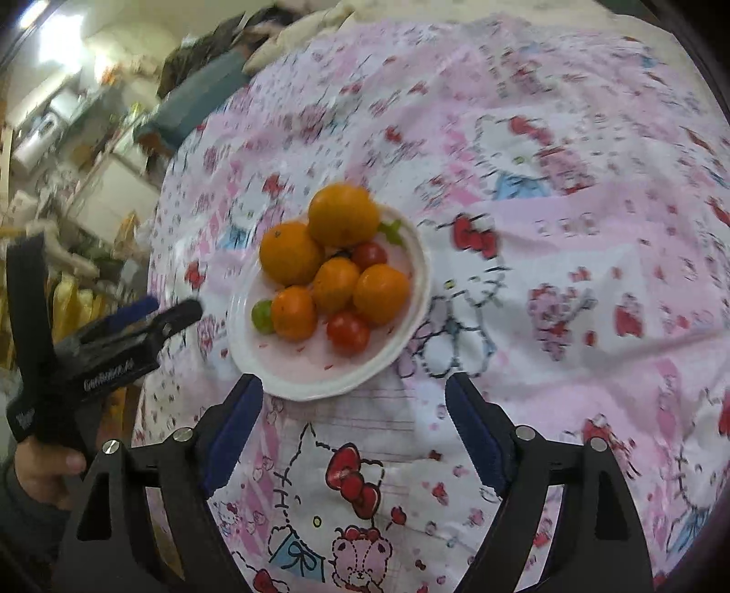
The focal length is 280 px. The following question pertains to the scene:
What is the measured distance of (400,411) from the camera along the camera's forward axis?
0.182 m

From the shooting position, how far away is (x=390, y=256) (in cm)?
23.9

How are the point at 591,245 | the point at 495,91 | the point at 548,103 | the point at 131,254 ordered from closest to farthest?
the point at 591,245
the point at 548,103
the point at 495,91
the point at 131,254

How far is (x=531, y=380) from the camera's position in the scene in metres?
0.155

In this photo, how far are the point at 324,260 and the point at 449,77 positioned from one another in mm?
303

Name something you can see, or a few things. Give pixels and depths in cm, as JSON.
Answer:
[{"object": "green tomato", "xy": [262, 314], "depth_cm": 24.9}, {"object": "white plate", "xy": [388, 356], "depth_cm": 18.1}]

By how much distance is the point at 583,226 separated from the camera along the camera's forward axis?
0.162 m

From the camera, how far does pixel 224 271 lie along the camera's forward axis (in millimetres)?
313

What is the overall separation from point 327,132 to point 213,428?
0.401 meters

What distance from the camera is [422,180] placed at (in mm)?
254

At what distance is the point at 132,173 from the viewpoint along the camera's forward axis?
170.7cm

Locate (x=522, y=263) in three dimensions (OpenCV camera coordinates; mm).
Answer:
(123, -29, 178)

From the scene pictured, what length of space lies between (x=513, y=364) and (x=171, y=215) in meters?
0.536

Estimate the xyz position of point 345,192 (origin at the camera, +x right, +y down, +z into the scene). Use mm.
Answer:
(-7, -92, 220)

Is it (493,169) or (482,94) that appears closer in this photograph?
(493,169)

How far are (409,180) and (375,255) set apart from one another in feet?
0.321

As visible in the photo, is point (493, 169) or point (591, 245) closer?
point (591, 245)

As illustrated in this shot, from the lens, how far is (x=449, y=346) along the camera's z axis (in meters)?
0.185
